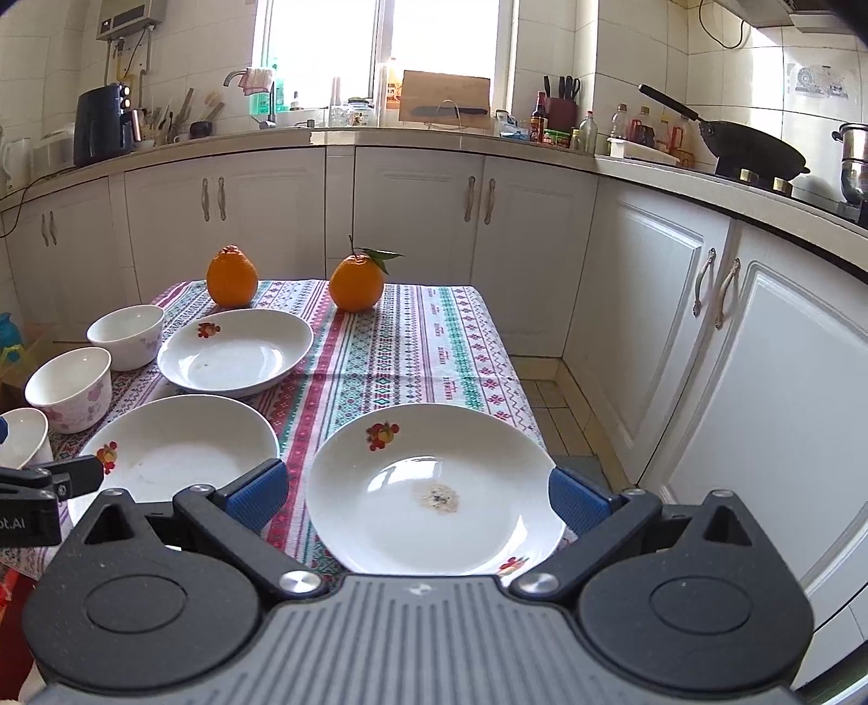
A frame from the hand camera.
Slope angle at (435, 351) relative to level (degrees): 0
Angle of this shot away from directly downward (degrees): 62
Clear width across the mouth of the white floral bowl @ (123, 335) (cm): 10.2
